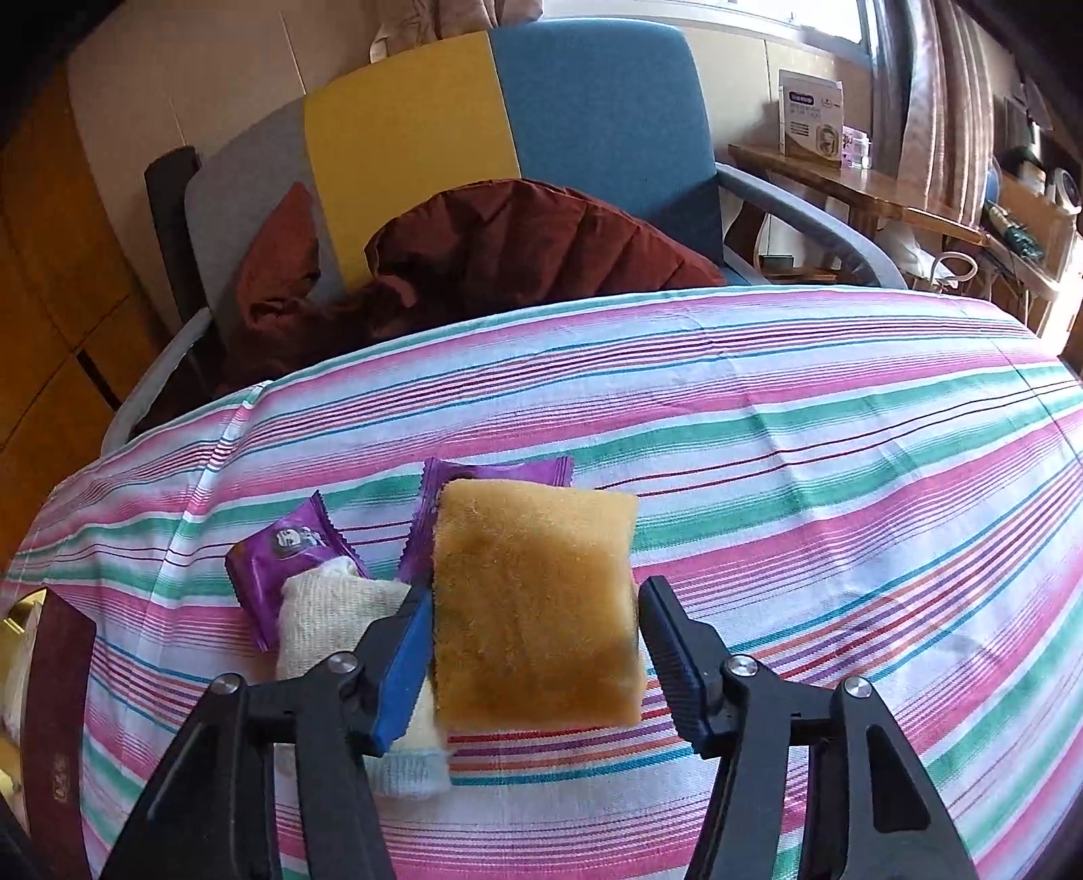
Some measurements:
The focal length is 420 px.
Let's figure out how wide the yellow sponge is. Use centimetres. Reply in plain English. I'd estimate 5.2 centimeters.
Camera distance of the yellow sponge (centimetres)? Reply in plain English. Depth: 10.0 centimeters.
